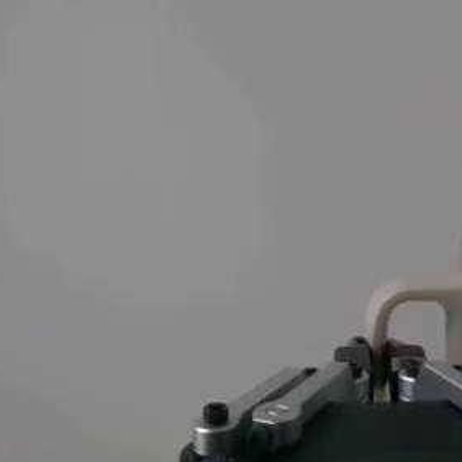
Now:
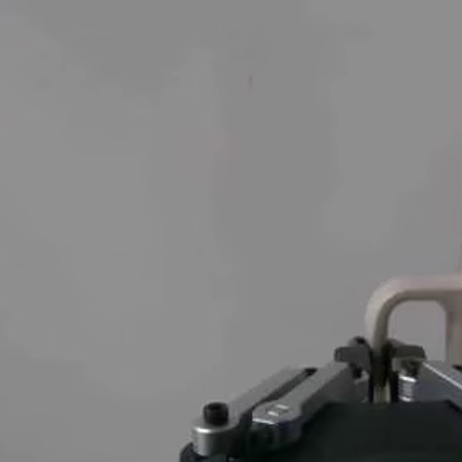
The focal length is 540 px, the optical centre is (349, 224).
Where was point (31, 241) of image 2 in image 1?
out of view
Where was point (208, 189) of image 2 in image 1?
out of view
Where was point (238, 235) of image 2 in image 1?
out of view
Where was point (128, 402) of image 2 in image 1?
[72, 62]
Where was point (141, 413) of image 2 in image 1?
[87, 73]
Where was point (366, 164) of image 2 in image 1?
out of view
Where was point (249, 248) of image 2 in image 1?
out of view
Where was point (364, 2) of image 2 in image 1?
out of view
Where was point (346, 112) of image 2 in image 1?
out of view
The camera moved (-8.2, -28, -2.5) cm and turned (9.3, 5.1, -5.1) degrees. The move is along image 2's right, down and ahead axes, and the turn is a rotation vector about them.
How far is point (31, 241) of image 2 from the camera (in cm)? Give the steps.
Same point in image 1: out of view, so can't triangulate
Depth ≈ 54.0 cm
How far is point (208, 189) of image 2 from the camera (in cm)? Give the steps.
Same point in image 1: out of view, so can't triangulate
Depth ≈ 54.1 cm
